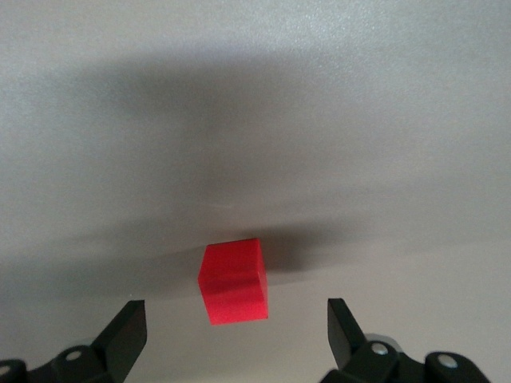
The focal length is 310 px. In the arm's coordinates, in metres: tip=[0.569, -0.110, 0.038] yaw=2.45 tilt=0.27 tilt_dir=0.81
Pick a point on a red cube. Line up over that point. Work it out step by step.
Red cube: at (233, 285)
Spot straight below the gripper: (238, 290)
Gap right in the image ≈ -0.003 m
Gap up in the image ≈ 0.003 m
Image right, in the arm's axes = (cos(yaw), sin(yaw)) = (cos(2.45), sin(2.45)) = (-0.770, 0.638)
Image up, in the arm's axes = (-sin(yaw), cos(yaw)) = (-0.638, -0.770)
Move = gap right × image right + gap up × image up = -0.003 × (-0.770, 0.638) + 0.003 × (-0.638, -0.770) = (0.000, -0.004) m
New position = tip + move = (0.569, -0.110) + (0.000, -0.004) = (0.569, -0.114) m
Length of the move = √(0.000² + (-0.004)²) = 0.004 m
Lined up already (within 0.02 m)? 0.004 < 0.02, so yes
